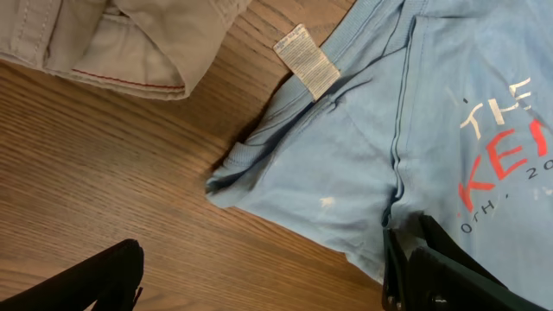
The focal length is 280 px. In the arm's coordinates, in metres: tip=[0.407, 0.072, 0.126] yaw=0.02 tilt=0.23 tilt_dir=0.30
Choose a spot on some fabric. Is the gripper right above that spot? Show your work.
Fabric: at (423, 139)
Going straight down, the gripper lands at: (239, 134)
Gap right in the image ≈ 0.159 m
Gap up in the image ≈ -0.011 m
Image right, in the arm's axes = (cos(yaw), sin(yaw)) = (cos(0.02), sin(0.02)) = (1.000, 0.020)
Image up, in the arm's axes = (-sin(yaw), cos(yaw)) = (-0.020, 1.000)
Move = gap right × image right + gap up × image up = 0.159 × (1.000, 0.020) + (-0.011) × (-0.020, 1.000) = (0.159, -0.008) m
Goal = tip + move = (0.407, 0.072) + (0.159, -0.008) = (0.566, 0.064) m
Distance to move = √(0.159² + (-0.008)²) = 0.159 m
Lined up (within 0.02 m)? 0.159 ≥ 0.02, so no
